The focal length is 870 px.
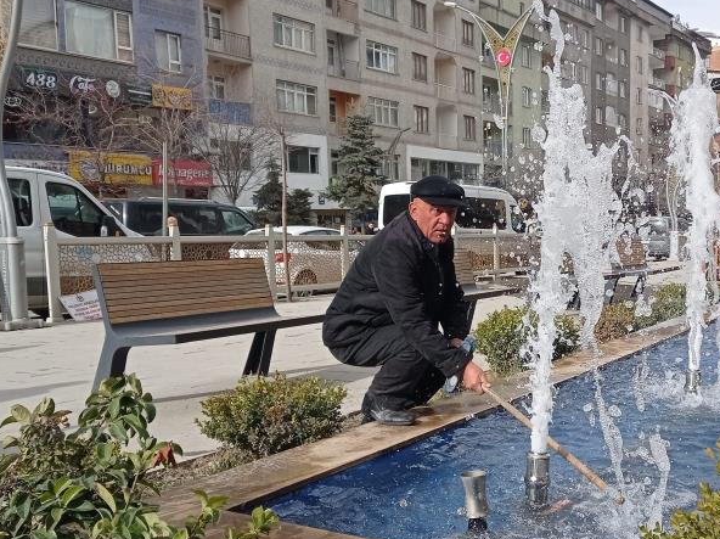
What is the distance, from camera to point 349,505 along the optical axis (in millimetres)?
3699

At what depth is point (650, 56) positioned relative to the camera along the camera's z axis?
7035cm

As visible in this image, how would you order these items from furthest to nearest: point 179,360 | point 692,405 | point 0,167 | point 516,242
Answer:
1. point 516,242
2. point 0,167
3. point 179,360
4. point 692,405

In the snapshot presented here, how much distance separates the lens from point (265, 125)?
32.6 metres

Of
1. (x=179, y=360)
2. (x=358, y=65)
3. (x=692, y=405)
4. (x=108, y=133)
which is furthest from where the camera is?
(x=358, y=65)

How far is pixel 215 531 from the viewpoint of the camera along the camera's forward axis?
315cm

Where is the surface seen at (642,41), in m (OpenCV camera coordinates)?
(22.72, -18.28, 69.00)

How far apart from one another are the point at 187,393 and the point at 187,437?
1.58m

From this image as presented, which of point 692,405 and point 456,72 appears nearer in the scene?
point 692,405

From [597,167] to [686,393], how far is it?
2280mm

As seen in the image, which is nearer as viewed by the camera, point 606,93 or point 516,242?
point 516,242

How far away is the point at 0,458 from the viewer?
2.75m

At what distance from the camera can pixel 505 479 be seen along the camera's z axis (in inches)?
160

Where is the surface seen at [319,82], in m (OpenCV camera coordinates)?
(-1.66, -7.92, 37.79)

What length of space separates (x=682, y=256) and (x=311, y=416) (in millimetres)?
31060

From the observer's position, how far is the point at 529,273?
53.0ft

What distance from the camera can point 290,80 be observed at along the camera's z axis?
120ft

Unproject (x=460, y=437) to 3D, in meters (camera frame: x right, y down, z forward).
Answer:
(0.56, 0.94, 4.79)

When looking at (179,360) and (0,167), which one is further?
(0,167)

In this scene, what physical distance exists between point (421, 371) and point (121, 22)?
2815 cm

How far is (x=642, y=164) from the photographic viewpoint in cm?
6537

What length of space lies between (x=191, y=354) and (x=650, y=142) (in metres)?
65.1

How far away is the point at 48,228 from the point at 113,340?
710 centimetres
